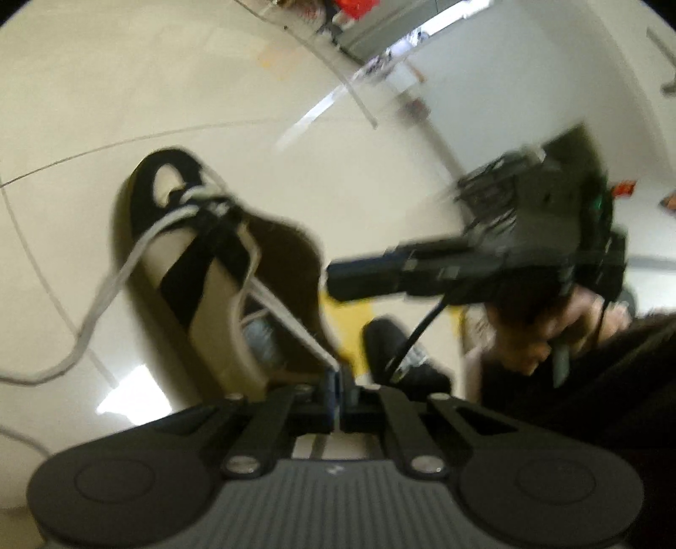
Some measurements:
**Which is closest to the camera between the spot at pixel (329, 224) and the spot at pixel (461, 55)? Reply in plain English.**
The spot at pixel (329, 224) is nearer the lens.

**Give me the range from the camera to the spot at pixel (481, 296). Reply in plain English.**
Maybe 13.8 cm.

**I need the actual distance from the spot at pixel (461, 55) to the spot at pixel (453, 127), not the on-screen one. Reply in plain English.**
The distance is about 87.3 cm.

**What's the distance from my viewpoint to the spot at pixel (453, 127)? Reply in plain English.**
The spot at pixel (453, 127) sits about 290.0 cm away.

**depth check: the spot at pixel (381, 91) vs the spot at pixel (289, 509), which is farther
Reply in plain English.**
The spot at pixel (381, 91) sits farther back.

